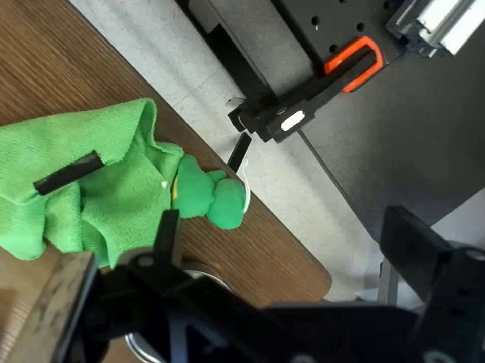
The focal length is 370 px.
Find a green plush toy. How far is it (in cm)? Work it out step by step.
Location: (210, 195)
Opposite edges: (173, 182), (245, 206)
Size in the image = √((245 − 173)² + (206 − 182)²) = 76 px
True size ≈ 6.5 cm
Depth = focal length × true size / size in the image = 370 × 6.5 / 76 = 31.6 cm
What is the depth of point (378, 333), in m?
0.082
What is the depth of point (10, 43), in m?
0.295
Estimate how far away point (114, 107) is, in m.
0.277
